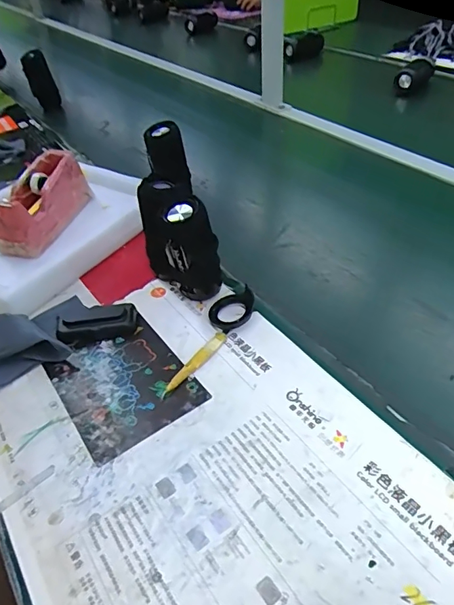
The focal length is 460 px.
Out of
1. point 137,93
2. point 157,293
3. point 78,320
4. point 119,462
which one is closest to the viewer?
point 119,462

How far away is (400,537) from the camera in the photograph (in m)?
0.410

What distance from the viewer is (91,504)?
453mm

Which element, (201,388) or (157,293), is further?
(157,293)

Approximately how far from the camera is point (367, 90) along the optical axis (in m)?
1.729

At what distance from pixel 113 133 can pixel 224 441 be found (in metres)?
1.000

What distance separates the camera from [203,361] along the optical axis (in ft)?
1.902

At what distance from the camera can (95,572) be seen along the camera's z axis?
40.9cm

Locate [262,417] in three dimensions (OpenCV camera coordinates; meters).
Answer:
(0.040, 0.128, 0.512)

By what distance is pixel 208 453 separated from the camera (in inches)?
19.14

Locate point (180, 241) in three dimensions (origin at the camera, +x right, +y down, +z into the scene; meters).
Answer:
(-0.060, -0.079, 0.591)

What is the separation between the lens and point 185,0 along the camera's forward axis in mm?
2473

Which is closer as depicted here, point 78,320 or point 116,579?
point 116,579

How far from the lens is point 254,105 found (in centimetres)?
131.7

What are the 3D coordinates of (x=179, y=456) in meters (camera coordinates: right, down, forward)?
(-0.050, 0.163, 0.485)

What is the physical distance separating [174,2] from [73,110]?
149.6 centimetres

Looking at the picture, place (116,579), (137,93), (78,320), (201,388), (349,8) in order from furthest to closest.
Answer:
(349,8), (137,93), (78,320), (201,388), (116,579)

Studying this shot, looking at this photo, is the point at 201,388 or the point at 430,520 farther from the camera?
the point at 201,388

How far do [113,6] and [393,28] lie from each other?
1.451 metres

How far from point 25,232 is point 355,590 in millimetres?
649

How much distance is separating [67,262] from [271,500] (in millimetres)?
459

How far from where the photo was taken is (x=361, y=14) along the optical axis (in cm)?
200.0

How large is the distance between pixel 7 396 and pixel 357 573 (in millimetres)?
437
